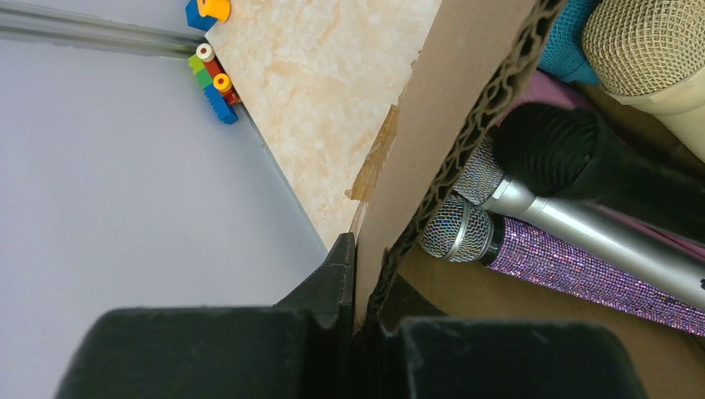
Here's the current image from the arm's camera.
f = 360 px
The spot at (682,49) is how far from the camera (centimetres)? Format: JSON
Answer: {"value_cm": 14.5}
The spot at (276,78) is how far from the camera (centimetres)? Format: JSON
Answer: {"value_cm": 52.2}
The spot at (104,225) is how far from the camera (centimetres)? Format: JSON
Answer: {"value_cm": 40.5}
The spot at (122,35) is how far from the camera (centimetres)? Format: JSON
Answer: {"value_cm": 53.3}
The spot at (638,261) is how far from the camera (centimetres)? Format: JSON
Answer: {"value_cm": 23.8}
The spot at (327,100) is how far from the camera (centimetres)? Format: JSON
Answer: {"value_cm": 47.6}
